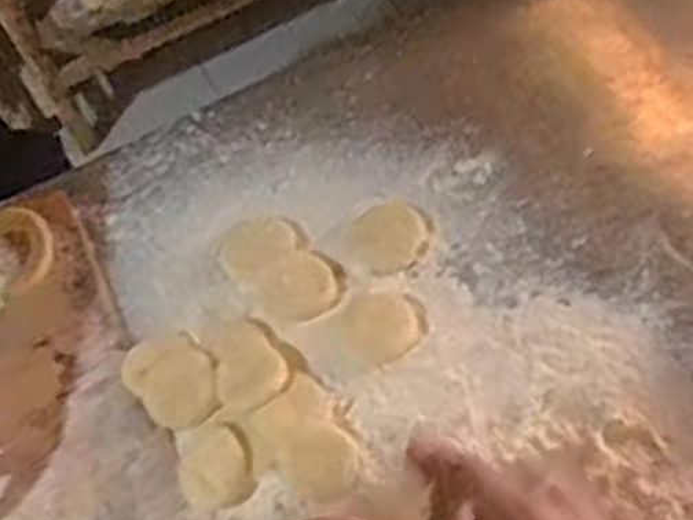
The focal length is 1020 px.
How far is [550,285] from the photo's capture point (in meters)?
0.71

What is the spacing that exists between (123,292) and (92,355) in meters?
0.06

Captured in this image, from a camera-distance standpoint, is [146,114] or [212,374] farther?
[146,114]

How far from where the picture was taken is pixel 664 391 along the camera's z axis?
2.186 feet

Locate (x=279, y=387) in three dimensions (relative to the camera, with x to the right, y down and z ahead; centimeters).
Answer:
(-4.3, 8.3, 66.9)

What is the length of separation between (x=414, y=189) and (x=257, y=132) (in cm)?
13.4

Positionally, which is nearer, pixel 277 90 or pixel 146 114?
pixel 277 90

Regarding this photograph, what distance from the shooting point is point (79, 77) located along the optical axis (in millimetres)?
1784

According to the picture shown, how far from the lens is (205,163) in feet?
2.60

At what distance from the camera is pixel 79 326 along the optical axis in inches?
28.91

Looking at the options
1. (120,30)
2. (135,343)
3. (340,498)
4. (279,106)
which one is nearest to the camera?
(340,498)

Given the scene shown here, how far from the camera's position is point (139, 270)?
2.500 feet

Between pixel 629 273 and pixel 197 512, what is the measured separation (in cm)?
33.3

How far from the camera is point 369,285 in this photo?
2.359 ft

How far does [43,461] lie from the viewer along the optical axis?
690 millimetres

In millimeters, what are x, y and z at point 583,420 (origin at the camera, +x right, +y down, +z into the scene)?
(153, 103, 655)

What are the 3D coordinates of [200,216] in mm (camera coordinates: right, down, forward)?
(-110, -33, 777)

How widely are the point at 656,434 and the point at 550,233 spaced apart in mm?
162

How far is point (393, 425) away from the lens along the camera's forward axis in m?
0.66

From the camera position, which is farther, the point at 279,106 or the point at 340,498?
the point at 279,106

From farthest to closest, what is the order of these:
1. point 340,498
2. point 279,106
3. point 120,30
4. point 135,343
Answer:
point 120,30 → point 279,106 → point 135,343 → point 340,498

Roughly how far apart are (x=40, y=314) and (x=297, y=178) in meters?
0.21

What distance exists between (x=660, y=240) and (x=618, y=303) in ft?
0.20
